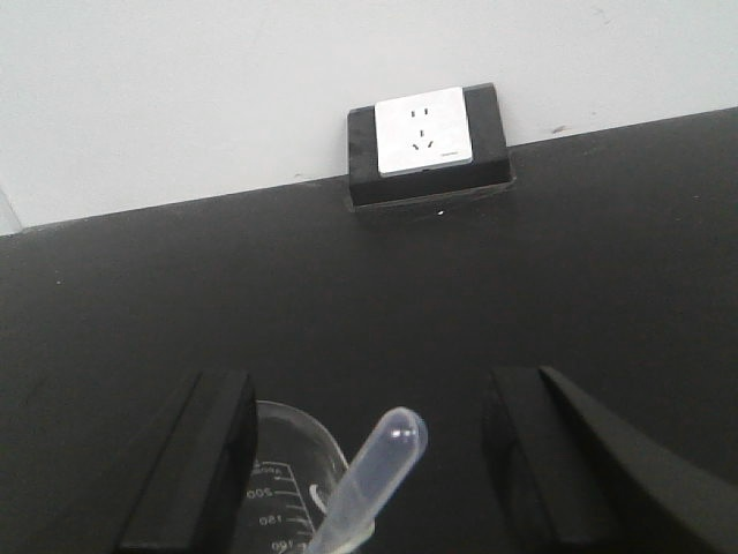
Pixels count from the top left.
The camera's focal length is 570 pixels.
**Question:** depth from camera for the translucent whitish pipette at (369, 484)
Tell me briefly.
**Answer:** The translucent whitish pipette at (369, 484) has a depth from the camera of 13.7 cm.

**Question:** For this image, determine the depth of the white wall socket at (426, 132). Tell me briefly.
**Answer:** The distance between the lens and the white wall socket at (426, 132) is 53.6 cm.

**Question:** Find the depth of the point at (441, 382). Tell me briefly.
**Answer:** The estimated depth of the point at (441, 382) from the camera is 31.8 cm.

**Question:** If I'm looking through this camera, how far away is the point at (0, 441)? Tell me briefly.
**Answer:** The estimated depth of the point at (0, 441) from the camera is 37.6 cm.

